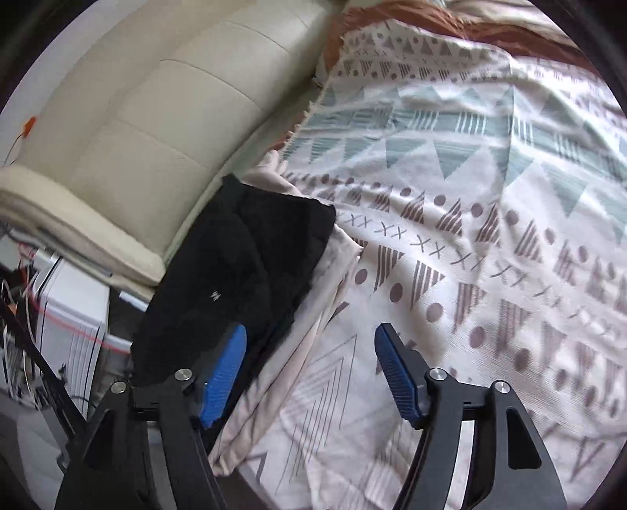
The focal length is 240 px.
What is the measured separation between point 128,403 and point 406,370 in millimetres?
97

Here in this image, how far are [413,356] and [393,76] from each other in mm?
499

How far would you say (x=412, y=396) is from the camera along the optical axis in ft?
0.226

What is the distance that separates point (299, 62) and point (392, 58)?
0.255 meters

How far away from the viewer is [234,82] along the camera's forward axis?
42.6 centimetres

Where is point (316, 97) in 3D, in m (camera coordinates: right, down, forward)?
(0.021, -0.439, 0.551)

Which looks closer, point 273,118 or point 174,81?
point 174,81

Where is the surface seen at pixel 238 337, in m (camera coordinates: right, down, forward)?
(-0.033, 0.035, 0.110)

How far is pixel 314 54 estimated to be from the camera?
489mm

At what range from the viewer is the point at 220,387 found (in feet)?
0.265

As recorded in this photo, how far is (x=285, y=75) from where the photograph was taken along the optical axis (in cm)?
47.7

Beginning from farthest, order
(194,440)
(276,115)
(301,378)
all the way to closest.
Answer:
(276,115)
(301,378)
(194,440)

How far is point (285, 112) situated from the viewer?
1.737ft

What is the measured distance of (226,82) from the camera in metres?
0.416

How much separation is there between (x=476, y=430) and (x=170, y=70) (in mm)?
666

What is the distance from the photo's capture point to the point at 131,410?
5.4 cm

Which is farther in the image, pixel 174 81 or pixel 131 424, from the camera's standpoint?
pixel 174 81
